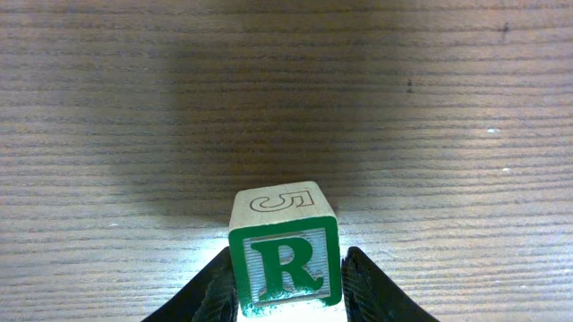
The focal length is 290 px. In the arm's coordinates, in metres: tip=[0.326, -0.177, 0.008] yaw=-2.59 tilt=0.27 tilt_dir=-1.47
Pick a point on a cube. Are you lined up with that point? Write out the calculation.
Cube: at (283, 227)
Going straight down, the gripper lands at: (285, 264)
Offset right in the picture ~ -0.002 m
Offset up in the picture ~ 0.019 m
Picture right, in the arm's axes = (cos(yaw), sin(yaw)) = (cos(-2.59), sin(-2.59)) = (-0.852, -0.524)
Picture up, in the arm's axes = (-sin(yaw), cos(yaw)) = (0.524, -0.852)
Move = offset right * picture right + offset up * picture up = -0.002 * (-0.852, -0.524) + 0.019 * (0.524, -0.852) = (0.012, -0.015) m
Goal = tip + move = (0.326, -0.177) + (0.012, -0.015) = (0.338, -0.192) m
Length of the move = sqrt(0.012**2 + (-0.015)**2) = 0.019 m
Lined up (within 0.02 m)? 0.019 < 0.02, so yes
